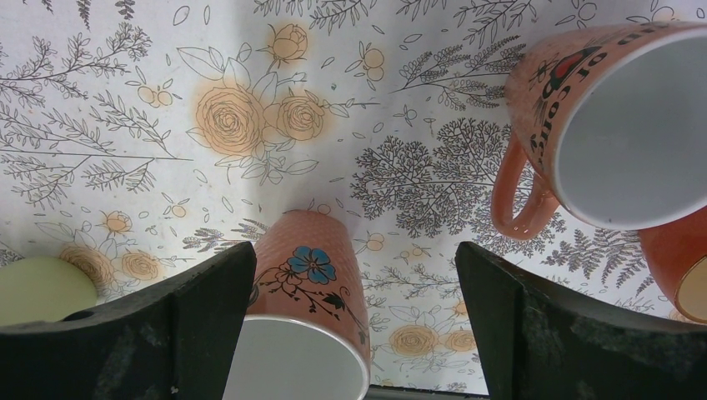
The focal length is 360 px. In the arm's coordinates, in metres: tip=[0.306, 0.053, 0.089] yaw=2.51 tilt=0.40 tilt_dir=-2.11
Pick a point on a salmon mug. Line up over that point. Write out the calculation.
Salmon mug: pixel (614, 166)
Going straight down, the gripper lands at: (361, 172)
Gap right in the image ≈ 0.111 m
Gap up in the image ≈ 0.028 m
Image right, in the arm's axes = (cos(yaw), sin(yaw)) = (cos(2.51), sin(2.51)) = (-0.807, 0.590)
Image up, in the arm's axes = (-sin(yaw), cos(yaw)) = (-0.590, -0.807)
Move = gap right × image right + gap up × image up = 0.111 × (-0.807, 0.590) + 0.028 × (-0.590, -0.807) = (-0.106, 0.043) m
Target = tip + move = (0.306, 0.053) + (-0.106, 0.043) = (0.200, 0.096) m
Distance to move = √((-0.106)² + 0.043²) = 0.114 m
Lined up before the move (within 0.02 m)? 0.114 ≥ 0.02, so no
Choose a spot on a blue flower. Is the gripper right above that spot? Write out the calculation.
Blue flower: pixel (310, 262)
Going straight down, the gripper lands at: (361, 172)
Gap right in the image ≈ -0.022 m
Gap up in the image ≈ -0.020 m
Image right, in the arm's axes = (cos(yaw), sin(yaw)) = (cos(2.51), sin(2.51)) = (-0.807, 0.590)
Image up, in the arm's axes = (-sin(yaw), cos(yaw)) = (-0.590, -0.807)
Move = gap right × image right + gap up × image up = -0.022 × (-0.807, 0.590) + (-0.020) × (-0.590, -0.807) = (0.030, 0.003) m
Target = tip + move = (0.306, 0.053) + (0.030, 0.003) = (0.336, 0.056) m
Distance to move = √(0.030² + 0.003²) = 0.030 m
Lined up (within 0.02 m)? 0.030 ≥ 0.02, so no
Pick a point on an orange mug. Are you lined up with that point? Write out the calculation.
Orange mug: pixel (674, 242)
Going straight down, the gripper lands at: (361, 172)
Gap right in the image ≈ 0.175 m
Gap up in the image ≈ -0.026 m
Image right, in the arm's axes = (cos(yaw), sin(yaw)) = (cos(2.51), sin(2.51)) = (-0.807, 0.590)
Image up, in the arm's axes = (-sin(yaw), cos(yaw)) = (-0.590, -0.807)
Move = gap right × image right + gap up × image up = 0.175 × (-0.807, 0.590) + (-0.026) × (-0.590, -0.807) = (-0.126, 0.124) m
Target = tip + move = (0.306, 0.053) + (-0.126, 0.124) = (0.180, 0.177) m
Distance to move = √((-0.126)² + 0.124²) = 0.177 m
Lined up (within 0.02 m)? 0.177 ≥ 0.02, so no
